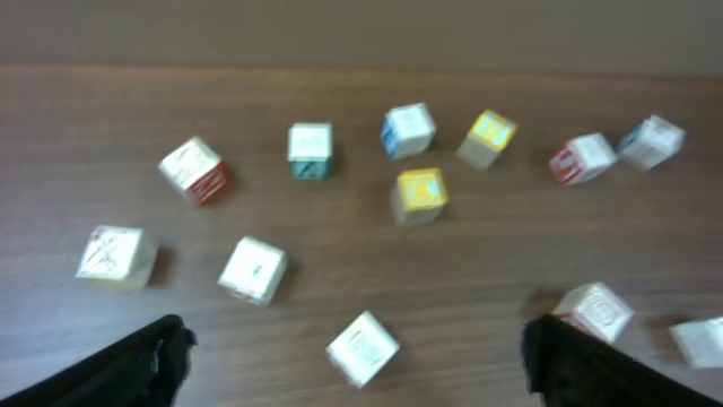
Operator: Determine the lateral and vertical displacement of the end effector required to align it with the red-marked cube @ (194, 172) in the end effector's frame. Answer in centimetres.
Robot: left 11.7, down 2.0
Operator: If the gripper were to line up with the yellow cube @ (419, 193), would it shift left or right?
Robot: right
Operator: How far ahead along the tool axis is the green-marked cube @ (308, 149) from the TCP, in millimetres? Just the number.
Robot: 194
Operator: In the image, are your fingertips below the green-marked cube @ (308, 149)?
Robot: yes
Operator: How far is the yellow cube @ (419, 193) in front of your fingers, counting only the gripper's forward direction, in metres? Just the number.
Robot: 0.174
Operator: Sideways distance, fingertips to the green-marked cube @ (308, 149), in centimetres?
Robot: left 4.0
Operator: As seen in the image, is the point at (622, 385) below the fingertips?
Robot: yes
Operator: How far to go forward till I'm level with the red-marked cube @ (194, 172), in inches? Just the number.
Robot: 6.6
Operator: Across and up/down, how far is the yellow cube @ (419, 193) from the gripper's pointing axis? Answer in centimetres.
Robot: right 4.2, down 3.9
